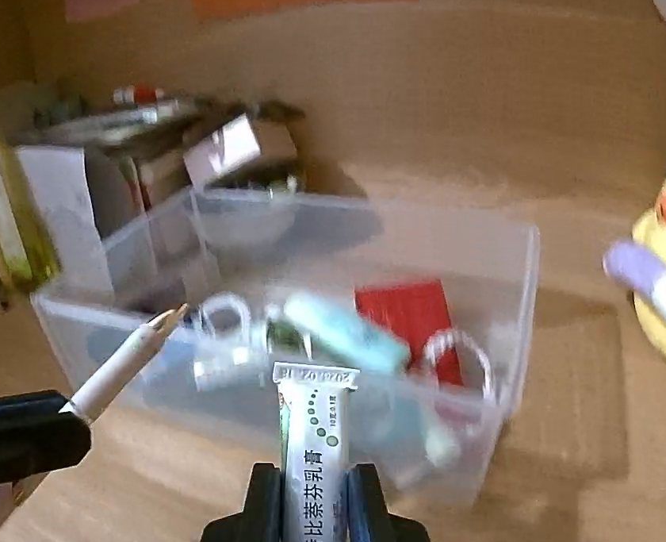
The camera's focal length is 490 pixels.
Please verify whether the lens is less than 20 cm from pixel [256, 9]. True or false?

false

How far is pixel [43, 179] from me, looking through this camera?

37.4 cm

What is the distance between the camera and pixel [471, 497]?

19.1 cm

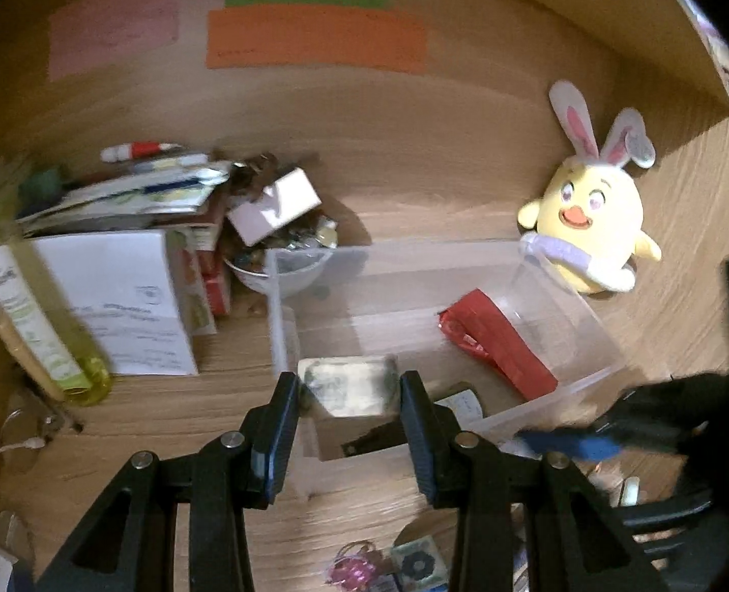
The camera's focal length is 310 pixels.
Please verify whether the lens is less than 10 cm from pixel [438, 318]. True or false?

false

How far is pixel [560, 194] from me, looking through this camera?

33.0 cm

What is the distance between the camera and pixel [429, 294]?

29.8 cm

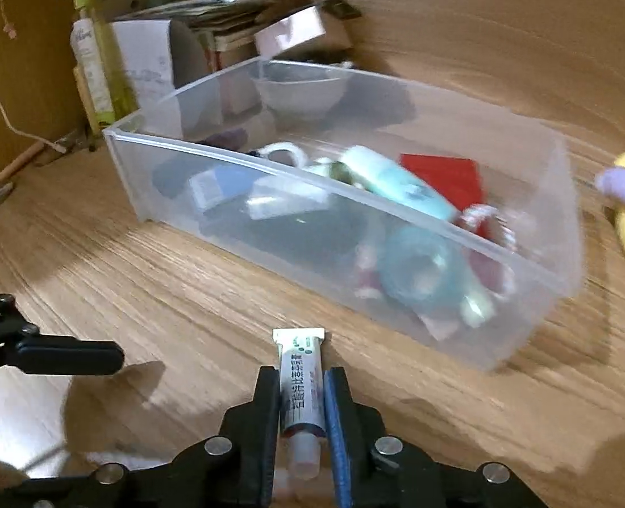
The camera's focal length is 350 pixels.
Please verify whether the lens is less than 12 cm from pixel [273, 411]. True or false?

true

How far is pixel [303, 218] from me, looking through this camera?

15.1 cm

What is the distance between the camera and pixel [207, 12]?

25.5 cm

